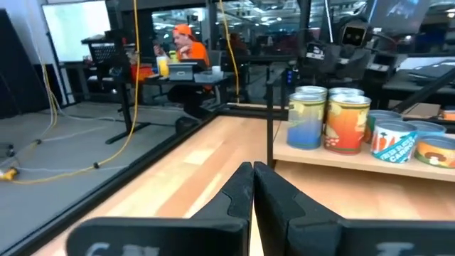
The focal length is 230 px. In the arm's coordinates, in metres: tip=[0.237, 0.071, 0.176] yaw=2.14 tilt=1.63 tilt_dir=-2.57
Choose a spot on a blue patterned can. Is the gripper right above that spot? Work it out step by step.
Blue patterned can: pixel (395, 132)
Going straight down, the gripper lands: below the image
Offset right in the image ≈ 0.263 m
Offset up in the image ≈ 0.260 m
Image right, in the arm's axes = (cos(yaw), sin(yaw)) = (cos(2.14), sin(2.14)) = (-0.539, 0.842)
Image up, in the arm's axes = (-sin(yaw), cos(yaw)) = (-0.842, -0.539)
Move = offset right × image right + offset up × image up = 0.263 × (-0.539, 0.842) + 0.260 × (-0.842, -0.539) = (-0.361, 0.081) m
Goal = tip + move = (0.237, 0.071) + (-0.361, 0.081) = (-0.124, 0.152) m
Length of the move = √((-0.361)² + 0.081²) = 0.370 m
Lined up (within 0.02 m)? 0.370 ≥ 0.02, so no
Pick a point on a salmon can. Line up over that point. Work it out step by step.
Salmon can: pixel (348, 106)
Going straight down, the gripper lands: below the image
Offset right in the image ≈ 0.192 m
Offset up in the image ≈ 0.288 m
Image right, in the arm's axes = (cos(yaw), sin(yaw)) = (cos(2.14), sin(2.14)) = (-0.539, 0.842)
Image up, in the arm's axes = (-sin(yaw), cos(yaw)) = (-0.842, -0.539)
Move = offset right × image right + offset up × image up = 0.192 × (-0.539, 0.842) + 0.288 × (-0.842, -0.539) = (-0.346, 0.006) m
Goal = tip + move = (0.237, 0.071) + (-0.346, 0.006) = (-0.109, 0.077) m
Length of the move = √((-0.346)² + 0.006²) = 0.346 m
Lined up before moving (within 0.02 m)? 0.346 ≥ 0.02, so no
